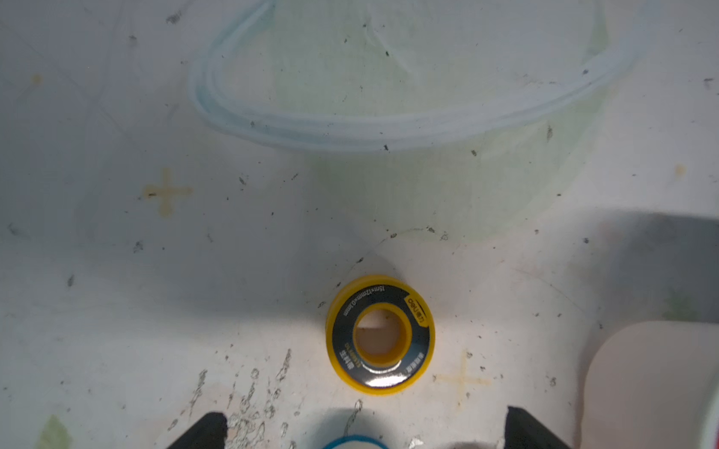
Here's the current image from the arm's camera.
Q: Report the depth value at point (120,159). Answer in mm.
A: I'd estimate 156 mm.
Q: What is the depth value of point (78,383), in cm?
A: It's roughly 14.3 cm from the lens.
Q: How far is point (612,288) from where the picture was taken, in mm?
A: The camera is 169 mm from point (612,288).
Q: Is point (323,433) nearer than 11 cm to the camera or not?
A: nope
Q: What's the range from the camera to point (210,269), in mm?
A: It's about 153 mm away.
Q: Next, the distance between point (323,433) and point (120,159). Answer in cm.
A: My estimate is 17.4 cm.
